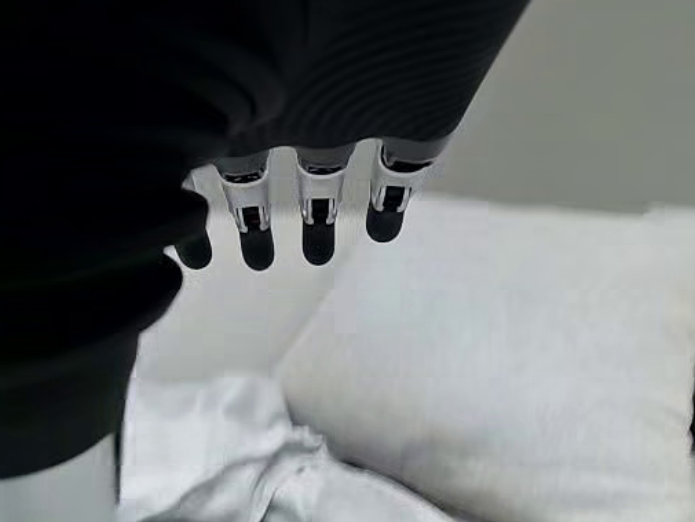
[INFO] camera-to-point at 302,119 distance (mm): 86
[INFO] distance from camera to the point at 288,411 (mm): 405
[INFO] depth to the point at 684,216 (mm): 532
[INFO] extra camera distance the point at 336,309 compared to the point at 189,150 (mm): 476
